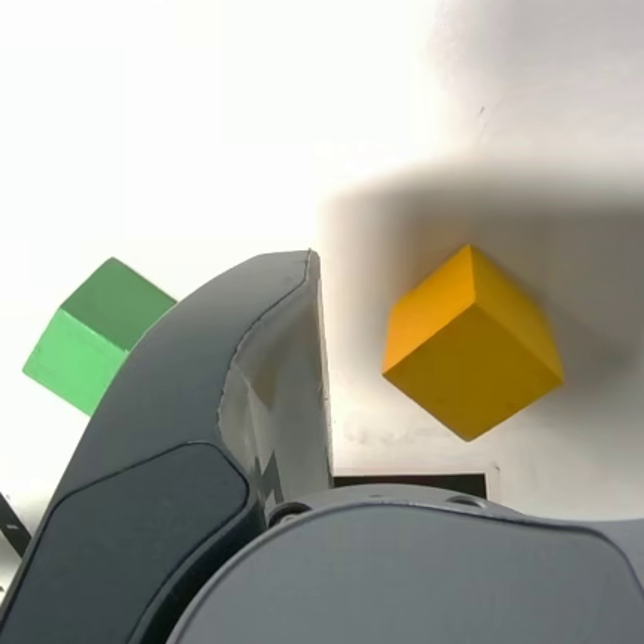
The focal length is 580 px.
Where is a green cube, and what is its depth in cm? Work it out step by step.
Pixel: (82, 348)
Edge pixels: (52, 390), (139, 275)
Apparent size = sqrt((139 - 52)**2 + (390 - 275)**2) = 144 px
Actual size ~ 5.4 cm
Depth = focal length * actual size / apparent size = 580 * 5.4 / 144 = 21.8 cm
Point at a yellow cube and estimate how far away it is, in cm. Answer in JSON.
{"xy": [470, 346], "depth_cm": 17.6}
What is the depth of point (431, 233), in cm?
20.2
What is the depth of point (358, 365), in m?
0.238
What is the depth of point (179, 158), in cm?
20.4
